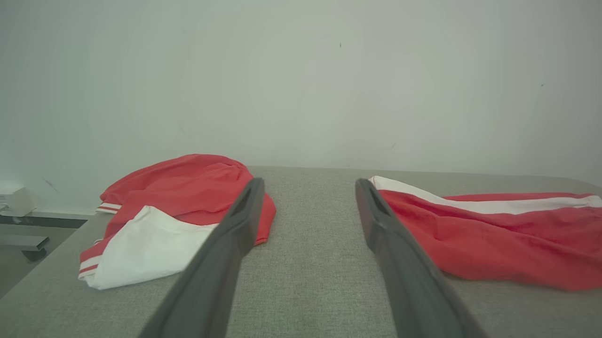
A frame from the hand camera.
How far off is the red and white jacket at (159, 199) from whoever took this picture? 28.4 centimetres
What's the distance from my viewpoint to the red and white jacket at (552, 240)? 25.9 centimetres
